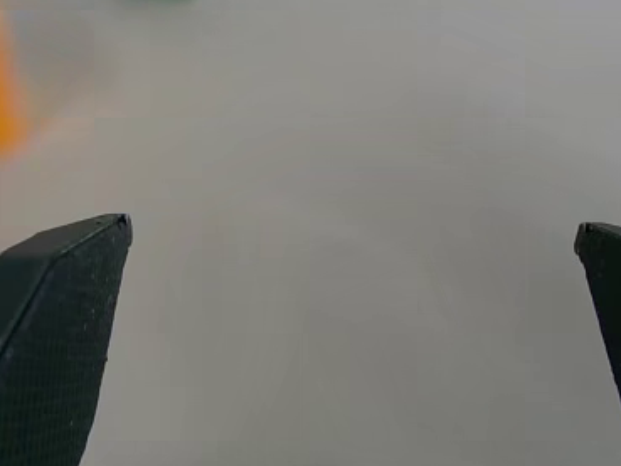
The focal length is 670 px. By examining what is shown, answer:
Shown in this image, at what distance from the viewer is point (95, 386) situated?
0.085 m

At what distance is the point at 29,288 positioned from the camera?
70mm

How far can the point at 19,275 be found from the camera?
0.236 ft

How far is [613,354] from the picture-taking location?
9.2 centimetres

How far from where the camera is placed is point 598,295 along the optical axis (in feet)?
0.319

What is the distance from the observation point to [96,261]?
0.087m

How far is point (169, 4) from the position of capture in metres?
0.247

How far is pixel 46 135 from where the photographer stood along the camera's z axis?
18.7cm

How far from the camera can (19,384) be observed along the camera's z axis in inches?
2.55
